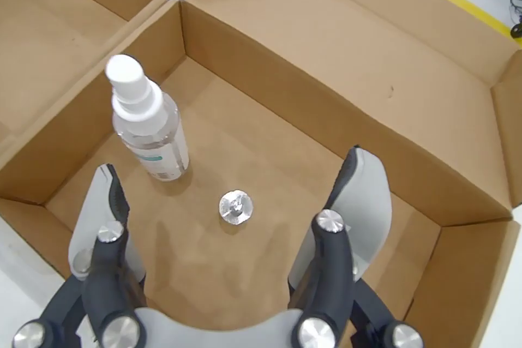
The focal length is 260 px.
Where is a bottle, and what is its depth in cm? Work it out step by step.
Pixel: (145, 115)
Edge pixels: (121, 137), (170, 96)
Size in pixels = √((170 − 121)² + (137 − 96)²) = 64 px
Actual size ≈ 3.6 cm
Distance from the camera = focal length × actual size ÷ size in pixels = 260 × 3.6 ÷ 64 = 14.6 cm
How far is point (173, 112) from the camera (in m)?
0.156
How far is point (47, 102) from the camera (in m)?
0.188
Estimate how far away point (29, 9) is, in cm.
29.4
